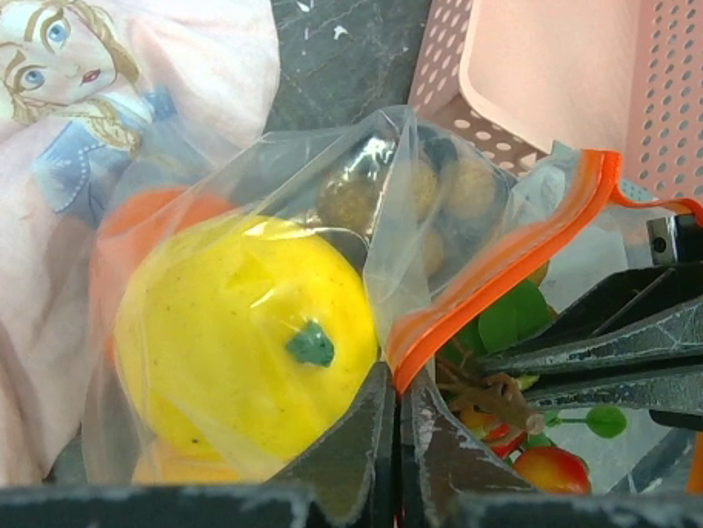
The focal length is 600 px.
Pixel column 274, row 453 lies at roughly 17.8 cm from the camera.
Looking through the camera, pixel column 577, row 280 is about 22.1 cm away.
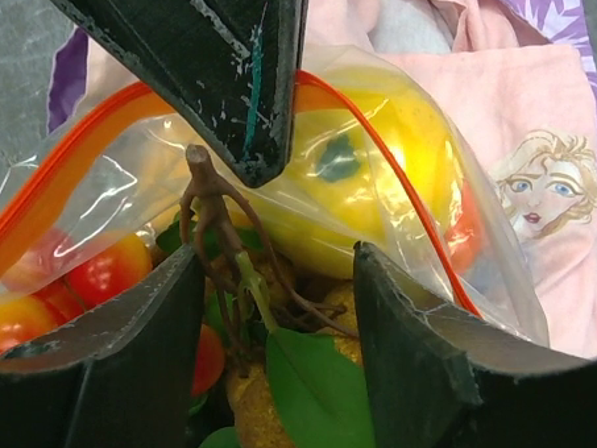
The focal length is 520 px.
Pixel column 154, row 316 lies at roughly 9.2 cm from the camera.
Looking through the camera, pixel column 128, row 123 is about 13.6 cm away.
